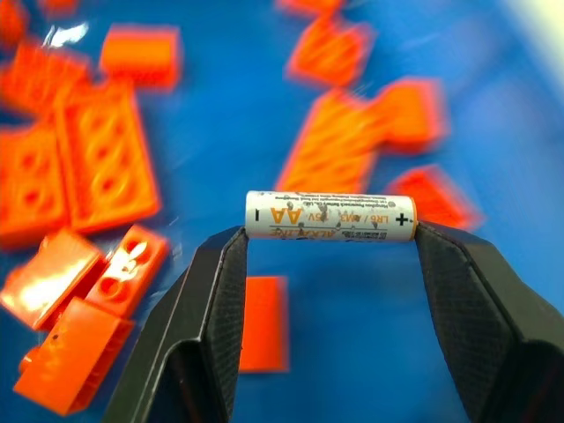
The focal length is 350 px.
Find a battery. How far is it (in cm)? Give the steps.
Pixel: (330, 216)
Endpoints: (245, 213), (416, 219)
Apparent size = √((416 − 245)² + (219 − 213)²) = 171 px
Actual size ≈ 4.9 cm
Depth = focal length × actual size / apparent size = 350 × 4.9 / 171 = 10.0 cm
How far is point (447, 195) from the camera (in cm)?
13.0
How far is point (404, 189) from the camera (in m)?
0.132
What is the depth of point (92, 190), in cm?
12.2
